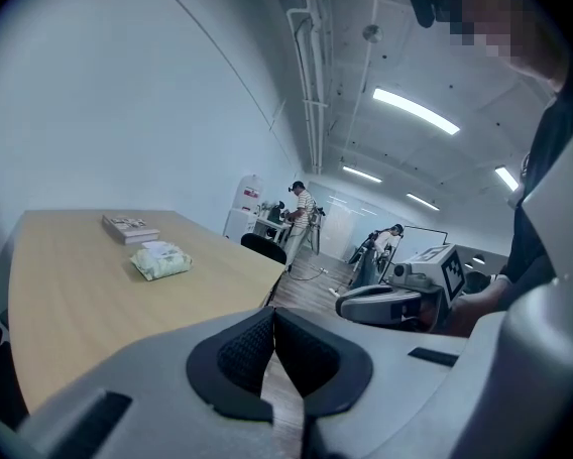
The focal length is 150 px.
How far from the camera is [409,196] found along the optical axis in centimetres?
423.8

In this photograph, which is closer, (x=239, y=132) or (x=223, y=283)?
(x=223, y=283)

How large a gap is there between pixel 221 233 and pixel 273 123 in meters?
1.842

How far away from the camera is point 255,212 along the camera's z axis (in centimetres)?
211.4

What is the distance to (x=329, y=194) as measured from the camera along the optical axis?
4.782 m

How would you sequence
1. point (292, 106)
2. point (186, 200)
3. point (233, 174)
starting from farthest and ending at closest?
point (292, 106) > point (233, 174) > point (186, 200)

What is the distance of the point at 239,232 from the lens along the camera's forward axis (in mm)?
1907

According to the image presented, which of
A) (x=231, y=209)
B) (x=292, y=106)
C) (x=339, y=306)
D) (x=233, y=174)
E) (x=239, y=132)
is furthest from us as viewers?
(x=292, y=106)

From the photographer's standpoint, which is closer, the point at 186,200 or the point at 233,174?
the point at 186,200

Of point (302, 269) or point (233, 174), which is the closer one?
point (233, 174)

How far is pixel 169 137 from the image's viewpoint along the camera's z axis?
790mm

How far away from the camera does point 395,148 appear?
3.467 metres

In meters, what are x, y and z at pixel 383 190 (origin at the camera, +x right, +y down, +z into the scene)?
(3.163, -1.270, 4.482)

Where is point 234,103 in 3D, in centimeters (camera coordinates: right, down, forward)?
(-49.0, -126.5, 121.0)

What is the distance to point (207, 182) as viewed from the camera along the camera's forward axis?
4.376ft

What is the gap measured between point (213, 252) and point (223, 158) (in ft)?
3.828

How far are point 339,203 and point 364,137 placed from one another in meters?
2.073

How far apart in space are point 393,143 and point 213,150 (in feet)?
14.246

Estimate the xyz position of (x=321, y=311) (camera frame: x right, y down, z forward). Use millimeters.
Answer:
(485, 1103, 1905)

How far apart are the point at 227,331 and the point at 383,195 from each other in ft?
18.281

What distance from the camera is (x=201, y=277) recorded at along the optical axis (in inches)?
18.12

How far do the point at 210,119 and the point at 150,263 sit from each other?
1.303 m

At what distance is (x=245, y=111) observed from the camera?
1.412 metres
